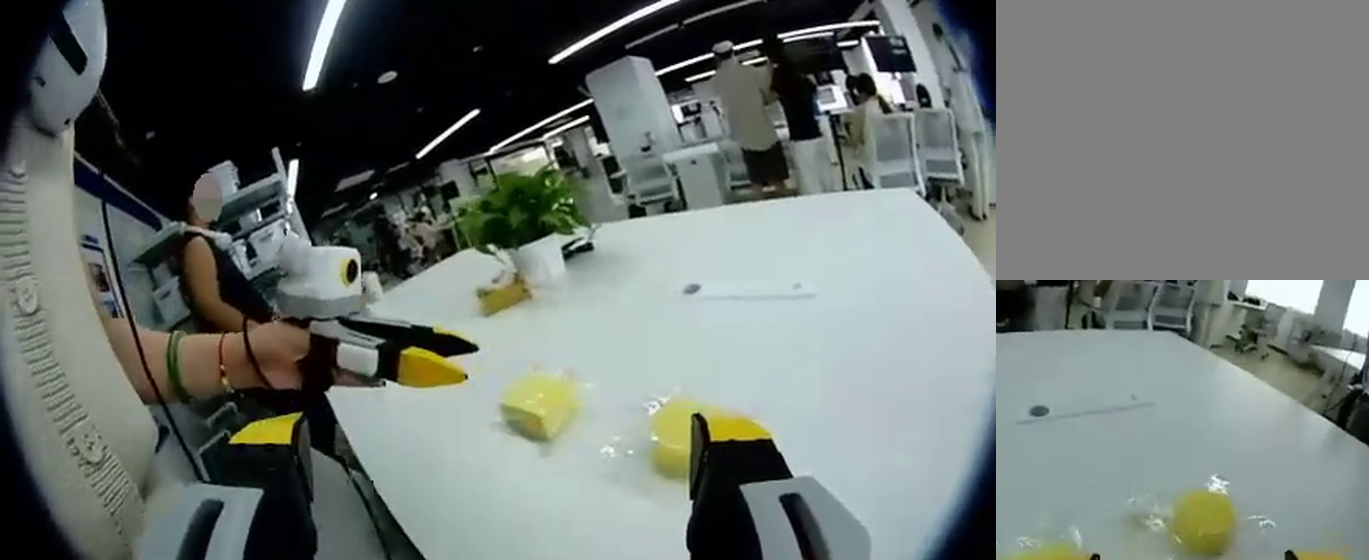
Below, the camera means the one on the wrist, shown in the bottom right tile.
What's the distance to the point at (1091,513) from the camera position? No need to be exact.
Somewhere near 33 cm.
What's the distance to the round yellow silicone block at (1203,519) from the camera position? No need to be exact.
Somewhere near 32 cm.
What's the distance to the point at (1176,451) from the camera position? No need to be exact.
Somewhere near 49 cm.
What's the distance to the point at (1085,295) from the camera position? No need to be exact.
Somewhere near 546 cm.
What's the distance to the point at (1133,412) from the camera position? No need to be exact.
Somewhere near 58 cm.
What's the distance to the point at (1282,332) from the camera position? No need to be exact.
Somewhere near 489 cm.
